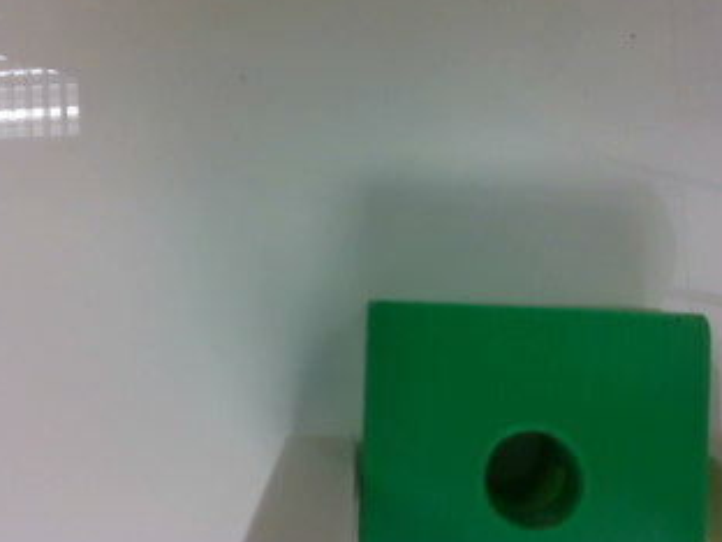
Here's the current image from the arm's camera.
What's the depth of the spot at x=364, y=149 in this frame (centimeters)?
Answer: Roughly 15.3 cm from the viewpoint.
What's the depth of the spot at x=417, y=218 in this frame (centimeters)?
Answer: Roughly 15.2 cm from the viewpoint.
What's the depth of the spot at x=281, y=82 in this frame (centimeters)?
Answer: Roughly 15.3 cm from the viewpoint.
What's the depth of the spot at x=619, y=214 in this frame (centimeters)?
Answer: Roughly 15.2 cm from the viewpoint.
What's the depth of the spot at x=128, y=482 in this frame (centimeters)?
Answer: Roughly 15.2 cm from the viewpoint.
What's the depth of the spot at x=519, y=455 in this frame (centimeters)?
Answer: Roughly 14.6 cm from the viewpoint.
